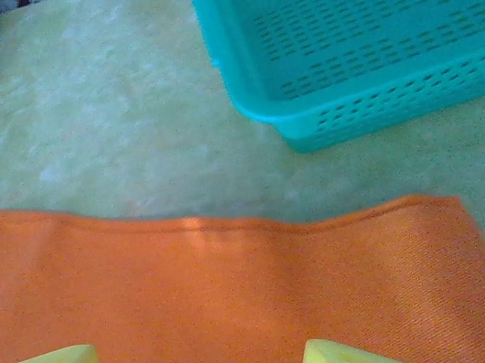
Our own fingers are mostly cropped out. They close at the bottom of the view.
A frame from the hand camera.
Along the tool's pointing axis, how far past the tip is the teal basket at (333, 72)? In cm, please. 27.9cm
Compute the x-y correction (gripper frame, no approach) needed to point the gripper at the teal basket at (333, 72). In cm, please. 12.4cm to the right and 5.9cm up
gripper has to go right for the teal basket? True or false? true
